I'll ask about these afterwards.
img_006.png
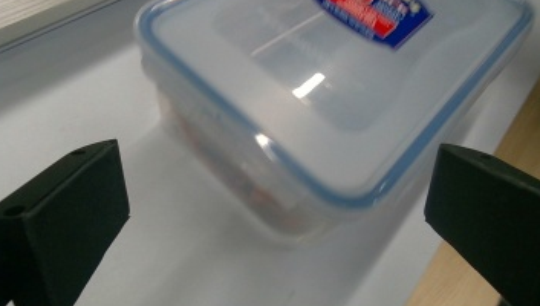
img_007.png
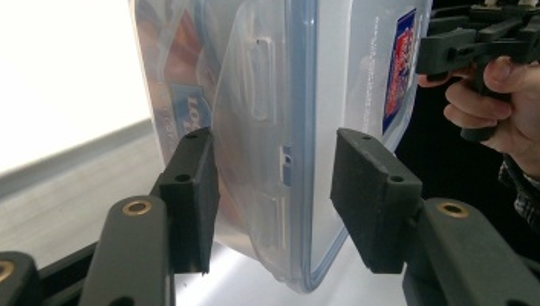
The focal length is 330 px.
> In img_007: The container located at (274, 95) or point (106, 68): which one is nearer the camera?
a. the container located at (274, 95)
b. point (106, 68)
a. the container located at (274, 95)
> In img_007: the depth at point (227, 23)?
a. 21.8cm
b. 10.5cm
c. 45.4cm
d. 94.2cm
b. 10.5cm
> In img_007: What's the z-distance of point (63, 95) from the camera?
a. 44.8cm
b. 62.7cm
a. 44.8cm
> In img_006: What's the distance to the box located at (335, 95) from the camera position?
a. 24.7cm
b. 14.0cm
b. 14.0cm
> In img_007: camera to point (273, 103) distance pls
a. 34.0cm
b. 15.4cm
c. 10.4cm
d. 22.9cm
c. 10.4cm
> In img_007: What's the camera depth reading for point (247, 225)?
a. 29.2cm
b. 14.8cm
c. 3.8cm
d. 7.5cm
b. 14.8cm
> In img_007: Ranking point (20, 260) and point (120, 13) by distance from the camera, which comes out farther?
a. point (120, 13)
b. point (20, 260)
a. point (120, 13)
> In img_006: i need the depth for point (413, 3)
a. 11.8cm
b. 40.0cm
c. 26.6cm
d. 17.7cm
d. 17.7cm
